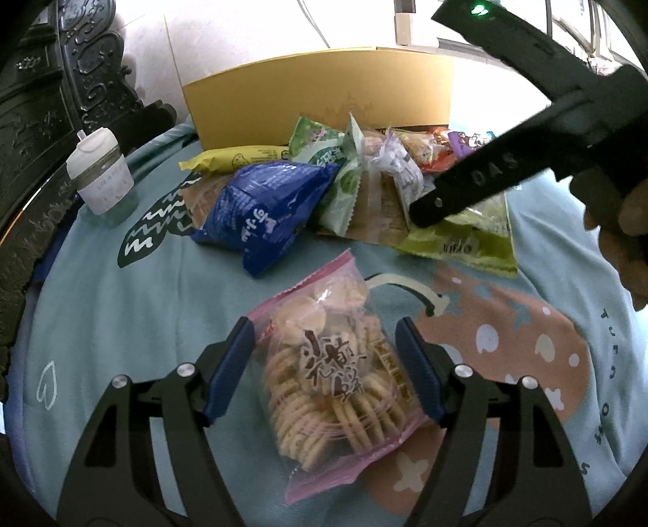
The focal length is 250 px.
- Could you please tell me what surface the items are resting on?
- A patterned blue cloth
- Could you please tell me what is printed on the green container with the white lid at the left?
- The container is white, not green.
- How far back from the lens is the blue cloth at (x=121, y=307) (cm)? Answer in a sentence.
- The blue cloth at (x=121, y=307) has a depth from the camera of 15.1 cm.
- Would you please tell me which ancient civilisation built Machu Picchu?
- The Inca
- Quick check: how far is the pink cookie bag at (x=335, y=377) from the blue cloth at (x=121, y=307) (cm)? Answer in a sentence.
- In the real scene, the pink cookie bag at (x=335, y=377) and the blue cloth at (x=121, y=307) are separated by 18.0 cm, point to point.
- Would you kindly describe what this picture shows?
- A black gripper is positioned around a clear and pink bag of stick-shaped snacks, with more colourful packets, a cardboard box and a white container behind it and a hand holding another black device at the right.
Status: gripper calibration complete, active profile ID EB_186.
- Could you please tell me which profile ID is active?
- The active profile ID is EB_186.
